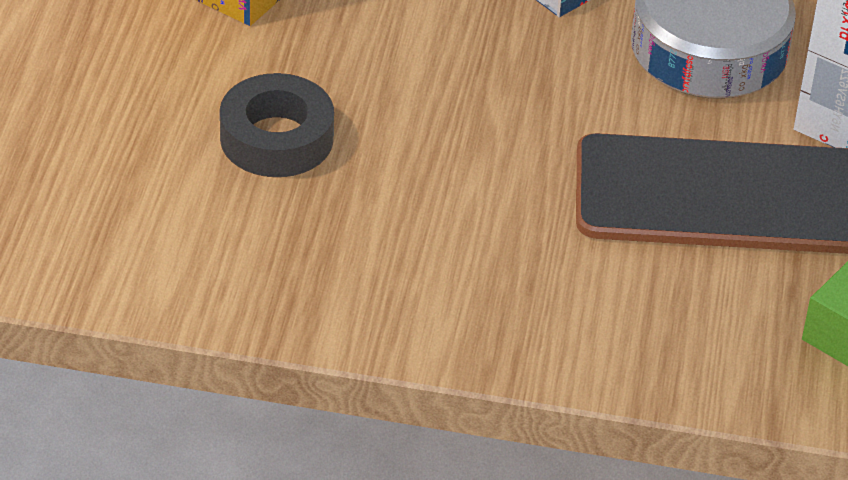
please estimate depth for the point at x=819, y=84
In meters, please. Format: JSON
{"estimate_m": 1.39}

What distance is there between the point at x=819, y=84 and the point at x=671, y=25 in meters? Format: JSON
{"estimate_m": 0.09}

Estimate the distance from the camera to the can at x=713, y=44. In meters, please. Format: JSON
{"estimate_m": 1.42}

